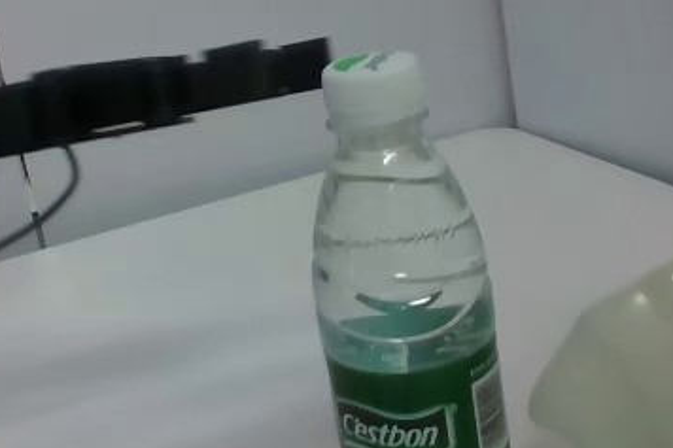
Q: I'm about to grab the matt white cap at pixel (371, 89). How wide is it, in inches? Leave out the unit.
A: 1.2
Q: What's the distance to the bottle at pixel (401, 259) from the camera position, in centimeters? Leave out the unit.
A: 36.5
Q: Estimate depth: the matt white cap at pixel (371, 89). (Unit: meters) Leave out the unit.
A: 0.351
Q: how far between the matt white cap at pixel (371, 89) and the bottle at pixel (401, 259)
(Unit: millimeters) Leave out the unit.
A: 56
